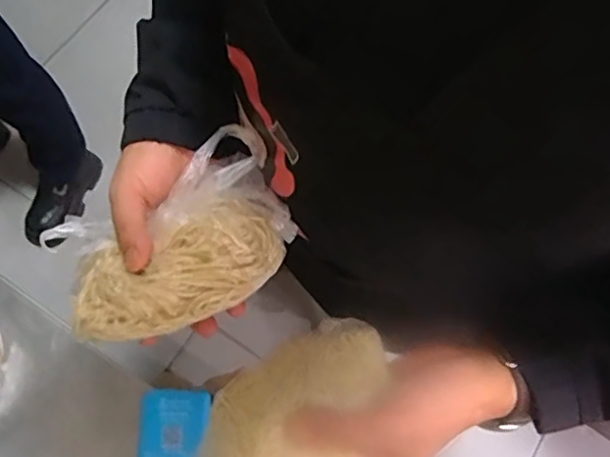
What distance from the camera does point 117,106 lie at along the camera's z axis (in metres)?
1.79

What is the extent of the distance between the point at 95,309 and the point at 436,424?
0.23 meters

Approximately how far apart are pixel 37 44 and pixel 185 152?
1379mm

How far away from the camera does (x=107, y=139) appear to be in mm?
1768

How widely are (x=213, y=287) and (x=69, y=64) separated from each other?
1.49 meters

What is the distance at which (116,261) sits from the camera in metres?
0.40

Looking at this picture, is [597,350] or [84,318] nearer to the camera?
[597,350]

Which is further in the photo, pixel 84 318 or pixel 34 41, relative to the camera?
pixel 34 41

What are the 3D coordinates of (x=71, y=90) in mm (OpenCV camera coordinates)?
(-665, -392, 1702)

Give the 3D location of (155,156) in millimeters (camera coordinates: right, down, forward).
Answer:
(-104, -50, 415)

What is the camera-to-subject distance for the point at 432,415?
353 mm

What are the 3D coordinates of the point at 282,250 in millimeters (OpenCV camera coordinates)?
(-16, 16, 427)

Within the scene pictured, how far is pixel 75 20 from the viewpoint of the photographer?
5.397 feet

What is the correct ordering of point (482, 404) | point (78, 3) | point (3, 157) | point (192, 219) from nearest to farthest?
point (482, 404)
point (192, 219)
point (3, 157)
point (78, 3)

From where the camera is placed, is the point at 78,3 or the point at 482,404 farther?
the point at 78,3

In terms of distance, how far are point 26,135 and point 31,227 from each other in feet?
0.94

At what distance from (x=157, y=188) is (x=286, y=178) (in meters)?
0.09

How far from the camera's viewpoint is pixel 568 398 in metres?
0.36

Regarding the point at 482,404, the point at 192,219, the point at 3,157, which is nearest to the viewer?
the point at 482,404

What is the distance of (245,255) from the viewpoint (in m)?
0.40

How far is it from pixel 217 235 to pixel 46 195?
1.14m

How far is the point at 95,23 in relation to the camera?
1.69 meters

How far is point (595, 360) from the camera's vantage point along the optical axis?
35.5 centimetres
